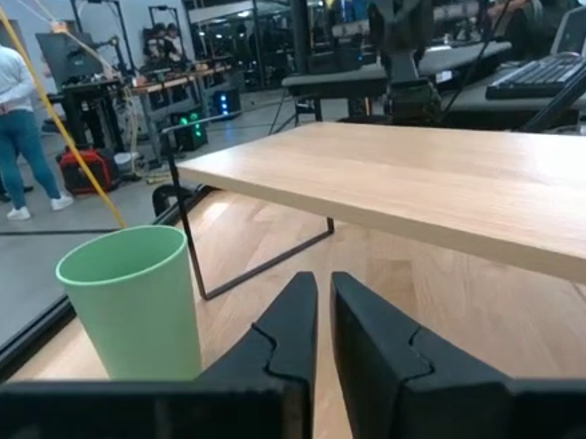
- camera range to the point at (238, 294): 0.463 meters.
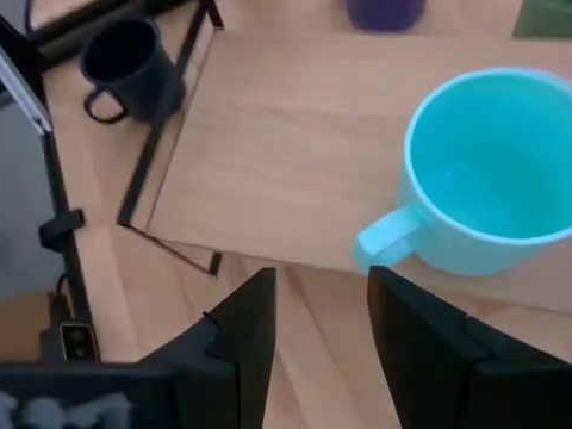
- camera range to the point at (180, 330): 0.408 meters.
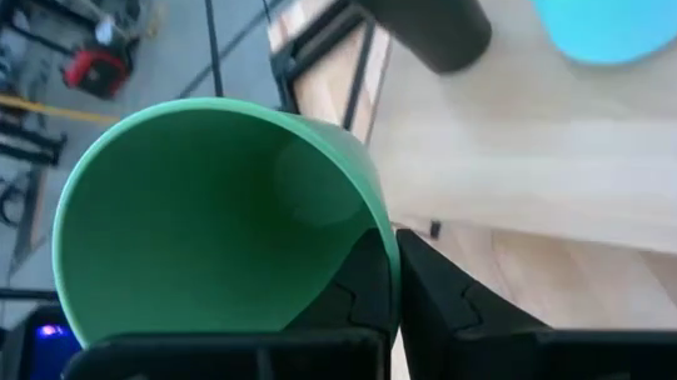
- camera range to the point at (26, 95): 4.187 meters.
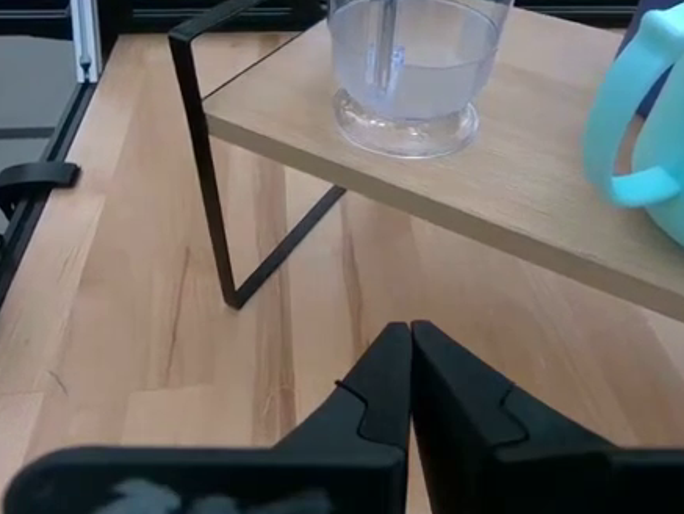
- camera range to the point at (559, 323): 0.329 meters.
